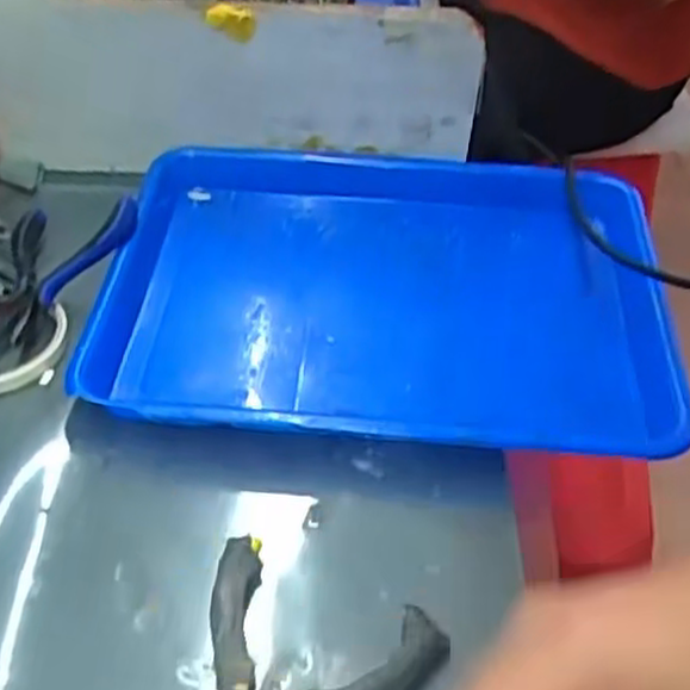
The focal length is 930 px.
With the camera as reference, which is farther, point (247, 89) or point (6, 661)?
point (247, 89)

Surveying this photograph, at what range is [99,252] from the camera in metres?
0.56

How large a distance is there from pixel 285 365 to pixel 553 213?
220 mm

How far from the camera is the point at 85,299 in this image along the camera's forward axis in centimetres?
55.4

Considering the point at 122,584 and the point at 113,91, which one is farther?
the point at 113,91

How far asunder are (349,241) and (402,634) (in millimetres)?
281

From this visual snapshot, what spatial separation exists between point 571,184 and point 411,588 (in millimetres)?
304

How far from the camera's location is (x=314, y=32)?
0.59 m

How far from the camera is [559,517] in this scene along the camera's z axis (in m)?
0.74

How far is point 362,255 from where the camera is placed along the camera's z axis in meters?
0.61

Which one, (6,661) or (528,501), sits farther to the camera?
(528,501)

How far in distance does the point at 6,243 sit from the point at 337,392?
0.23 m

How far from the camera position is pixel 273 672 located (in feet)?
1.35

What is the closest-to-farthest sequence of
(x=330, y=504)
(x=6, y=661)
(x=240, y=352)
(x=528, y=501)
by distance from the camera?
(x=6, y=661), (x=330, y=504), (x=240, y=352), (x=528, y=501)

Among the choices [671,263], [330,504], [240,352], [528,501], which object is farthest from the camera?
[671,263]

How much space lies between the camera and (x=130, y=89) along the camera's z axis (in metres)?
0.62

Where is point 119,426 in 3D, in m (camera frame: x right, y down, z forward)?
(-0.123, 0.044, 0.505)

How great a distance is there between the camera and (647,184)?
118.6 centimetres

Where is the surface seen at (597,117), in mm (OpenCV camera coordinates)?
(283, -256, 1045)

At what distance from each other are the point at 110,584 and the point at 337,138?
34.9 cm

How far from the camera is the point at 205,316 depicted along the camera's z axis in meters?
0.58

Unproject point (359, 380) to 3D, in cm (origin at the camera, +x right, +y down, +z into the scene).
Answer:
(0.8, 2.0, 53.2)

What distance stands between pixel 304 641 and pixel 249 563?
43 millimetres
